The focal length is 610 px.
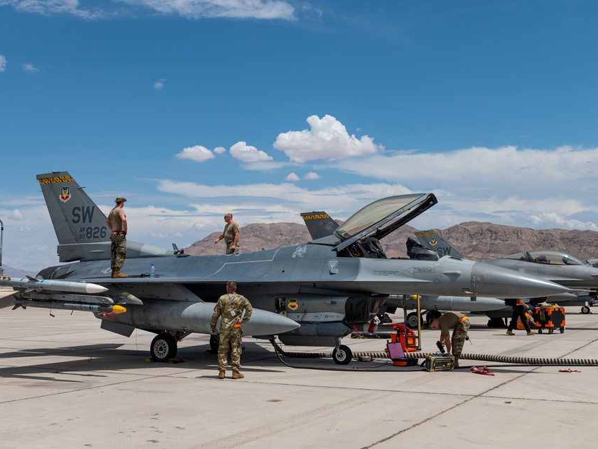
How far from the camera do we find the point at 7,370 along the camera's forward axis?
10.6 m

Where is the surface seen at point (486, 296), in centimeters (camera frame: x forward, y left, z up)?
(1092, -334, -127)

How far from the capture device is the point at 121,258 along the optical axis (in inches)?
457

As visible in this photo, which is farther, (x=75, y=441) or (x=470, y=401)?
(x=470, y=401)

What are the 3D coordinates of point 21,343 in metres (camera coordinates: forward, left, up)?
(15.46, 7.08, -3.03)

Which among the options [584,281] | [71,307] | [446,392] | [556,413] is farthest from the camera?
[584,281]

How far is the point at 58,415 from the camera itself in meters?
6.66

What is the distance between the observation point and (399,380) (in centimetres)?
912

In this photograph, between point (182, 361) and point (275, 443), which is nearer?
point (275, 443)

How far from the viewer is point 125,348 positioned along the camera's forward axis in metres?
14.7

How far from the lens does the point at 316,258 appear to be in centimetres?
1131

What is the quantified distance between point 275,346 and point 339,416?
16.1ft

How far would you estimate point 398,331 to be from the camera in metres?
10.9

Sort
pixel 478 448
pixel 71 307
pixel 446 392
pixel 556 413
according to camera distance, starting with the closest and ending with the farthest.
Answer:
pixel 478 448
pixel 556 413
pixel 446 392
pixel 71 307

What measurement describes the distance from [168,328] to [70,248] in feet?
13.5

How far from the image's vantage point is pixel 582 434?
5.67m

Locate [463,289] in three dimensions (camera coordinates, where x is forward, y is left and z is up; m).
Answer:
(10.71, -2.87, -1.14)

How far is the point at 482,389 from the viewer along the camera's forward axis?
8187mm

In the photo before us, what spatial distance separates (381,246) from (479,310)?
8.67 metres

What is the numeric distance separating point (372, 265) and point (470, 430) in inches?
213

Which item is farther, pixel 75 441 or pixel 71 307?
pixel 71 307

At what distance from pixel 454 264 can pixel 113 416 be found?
21.5ft

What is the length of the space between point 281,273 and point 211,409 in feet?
15.2
